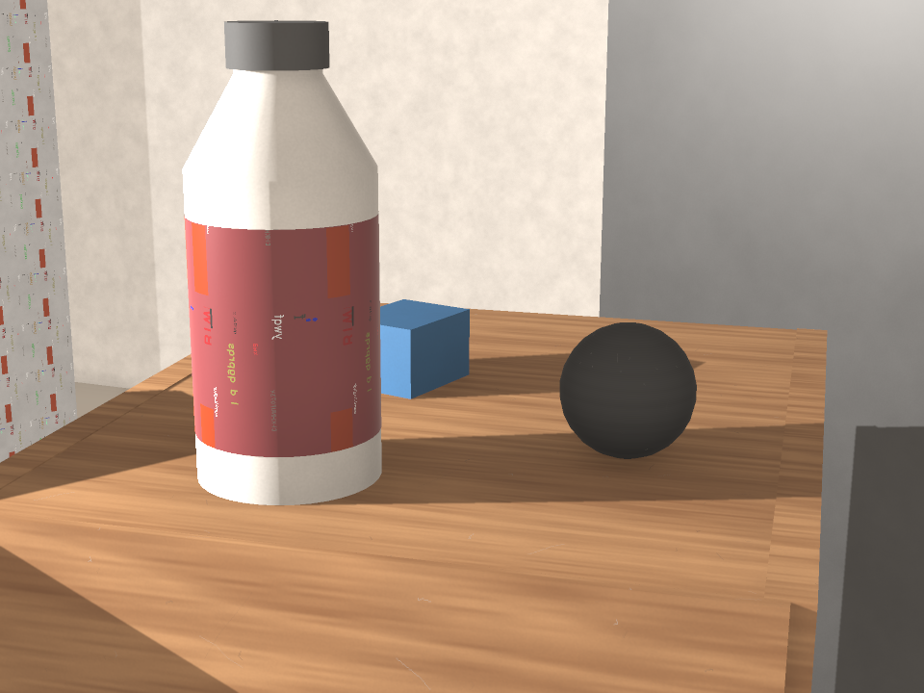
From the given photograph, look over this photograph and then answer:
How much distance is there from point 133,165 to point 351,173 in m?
3.855

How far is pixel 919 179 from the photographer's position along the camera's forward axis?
0.766 meters

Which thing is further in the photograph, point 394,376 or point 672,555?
point 394,376

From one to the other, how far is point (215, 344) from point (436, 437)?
97 mm

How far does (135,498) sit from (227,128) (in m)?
0.113

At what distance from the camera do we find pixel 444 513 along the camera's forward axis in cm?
39.7

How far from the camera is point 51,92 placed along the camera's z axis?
305.8 centimetres

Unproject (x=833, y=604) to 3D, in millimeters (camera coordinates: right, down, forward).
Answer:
(232, 162, 856)

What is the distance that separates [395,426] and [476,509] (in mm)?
82

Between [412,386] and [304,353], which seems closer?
[304,353]

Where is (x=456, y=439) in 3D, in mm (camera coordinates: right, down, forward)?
(-2, 31, 462)

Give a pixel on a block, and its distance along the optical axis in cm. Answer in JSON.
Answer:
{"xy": [423, 346], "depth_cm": 50.8}

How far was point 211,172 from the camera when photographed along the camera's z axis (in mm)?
384

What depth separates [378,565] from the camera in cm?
36.5

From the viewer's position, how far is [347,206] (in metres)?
0.390

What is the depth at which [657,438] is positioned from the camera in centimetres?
42.7

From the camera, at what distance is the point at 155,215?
410.7 centimetres
